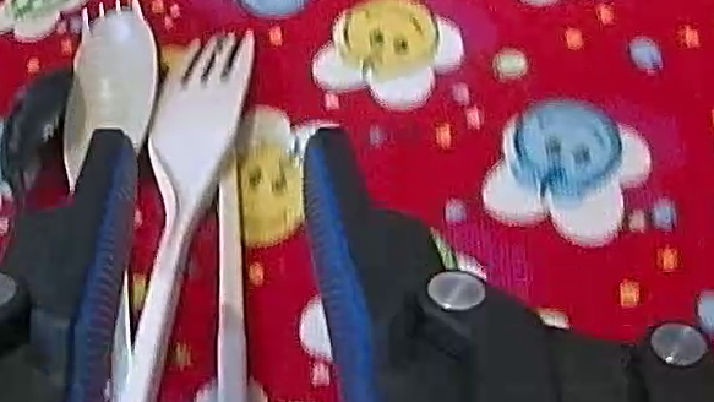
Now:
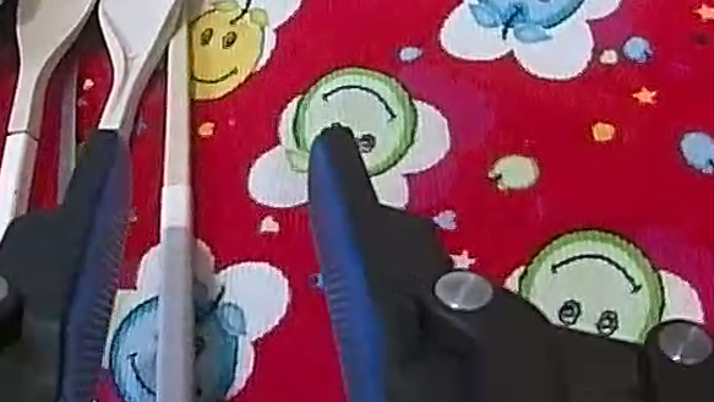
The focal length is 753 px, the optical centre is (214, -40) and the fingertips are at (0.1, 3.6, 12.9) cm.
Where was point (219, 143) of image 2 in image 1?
[270, 289]
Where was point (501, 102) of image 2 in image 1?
[538, 264]
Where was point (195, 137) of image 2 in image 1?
[247, 282]
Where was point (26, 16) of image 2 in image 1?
[73, 142]
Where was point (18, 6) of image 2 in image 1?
[65, 132]
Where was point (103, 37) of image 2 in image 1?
[154, 173]
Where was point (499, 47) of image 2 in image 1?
[537, 208]
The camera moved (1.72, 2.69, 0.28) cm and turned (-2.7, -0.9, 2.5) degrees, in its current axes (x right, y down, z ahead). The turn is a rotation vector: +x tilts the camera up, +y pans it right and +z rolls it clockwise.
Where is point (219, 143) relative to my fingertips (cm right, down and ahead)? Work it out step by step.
In image 1: (270, 289)
Lens distortion: too large to triangulate
Estimated depth ≈ 15.8 cm
Right of the camera = (x - centre x) * depth / focal length = (219 - 214) * 15.8 / 753 = 0.1 cm
Down from the camera = (y - centre y) * depth / focal length = (143 - (-40)) * 15.8 / 753 = 3.8 cm
From the fingertips = (right, down, depth) - fingertips = (0.1, 3.8, 15.8) - (0.1, 3.6, 12.9) = (0.0, 0.2, 2.9) cm
Between the fingers? no
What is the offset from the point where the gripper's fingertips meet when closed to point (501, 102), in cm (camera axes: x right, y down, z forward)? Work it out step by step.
In image 1: (538, 264)
Lens distortion: too large to triangulate
Estimated depth ≈ 14.1 cm
Right of the camera ≈ 5.8 cm
Down from the camera ≈ 2.8 cm
From the fingertips = (right, down, depth) - fingertips = (5.8, 2.8, 14.1) - (0.1, 3.6, 12.9) = (5.7, -0.8, 1.2) cm
Between the fingers? no
